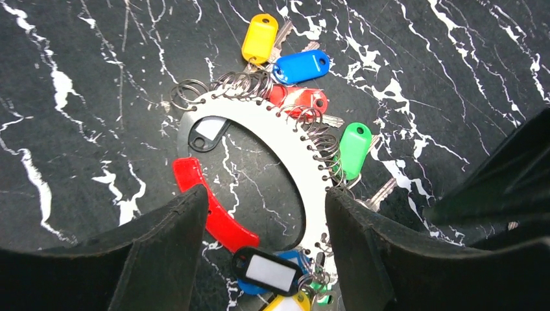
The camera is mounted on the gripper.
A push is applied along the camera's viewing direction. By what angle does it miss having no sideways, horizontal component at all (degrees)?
17°
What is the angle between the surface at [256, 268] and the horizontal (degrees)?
2°
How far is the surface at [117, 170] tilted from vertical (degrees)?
90°
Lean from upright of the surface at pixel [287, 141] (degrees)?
82°
